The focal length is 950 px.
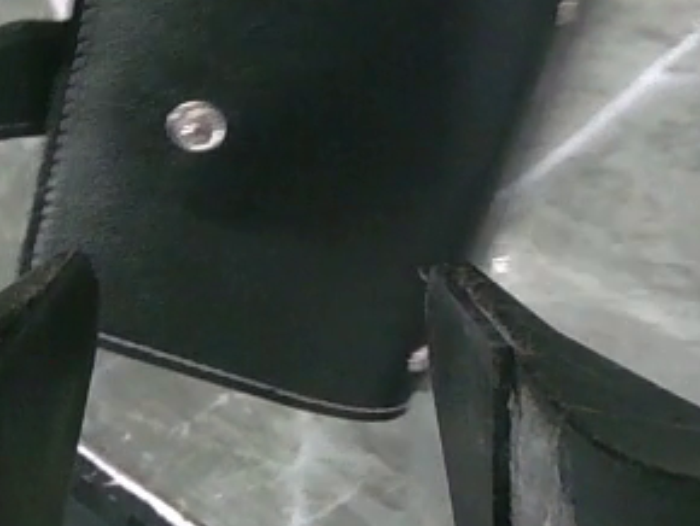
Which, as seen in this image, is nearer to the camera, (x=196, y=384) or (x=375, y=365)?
(x=375, y=365)

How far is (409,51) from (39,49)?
0.197 feet

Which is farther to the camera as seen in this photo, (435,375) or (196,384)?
(196,384)

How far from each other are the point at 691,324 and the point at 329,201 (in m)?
0.067

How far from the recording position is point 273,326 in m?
0.182

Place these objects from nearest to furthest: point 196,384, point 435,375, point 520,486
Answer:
point 520,486, point 435,375, point 196,384

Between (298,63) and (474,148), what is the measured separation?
3.3cm

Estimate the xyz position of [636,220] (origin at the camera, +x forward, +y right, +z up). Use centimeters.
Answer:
(16.9, 5.0, 0.8)

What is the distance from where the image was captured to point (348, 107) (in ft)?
0.514

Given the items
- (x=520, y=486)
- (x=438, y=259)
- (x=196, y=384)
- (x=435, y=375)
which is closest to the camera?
(x=520, y=486)

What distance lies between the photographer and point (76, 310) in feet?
0.449

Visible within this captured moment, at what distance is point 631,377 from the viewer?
3.80 inches

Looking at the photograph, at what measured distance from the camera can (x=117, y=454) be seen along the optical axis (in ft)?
0.836

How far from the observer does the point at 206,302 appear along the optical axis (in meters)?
0.179

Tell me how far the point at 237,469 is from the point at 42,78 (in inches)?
4.66

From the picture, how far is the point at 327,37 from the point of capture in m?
0.150

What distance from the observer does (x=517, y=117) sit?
0.534 ft

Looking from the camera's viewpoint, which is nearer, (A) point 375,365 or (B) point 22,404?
(B) point 22,404

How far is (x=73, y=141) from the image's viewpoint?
16.1cm

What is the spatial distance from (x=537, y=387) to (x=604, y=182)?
3.34 inches

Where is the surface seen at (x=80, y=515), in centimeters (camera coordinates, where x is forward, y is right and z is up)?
(27.0, -7.6, -7.0)

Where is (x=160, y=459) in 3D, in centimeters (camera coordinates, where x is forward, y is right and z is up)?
(24.8, -4.9, -5.0)

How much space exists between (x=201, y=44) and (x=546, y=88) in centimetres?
6.1
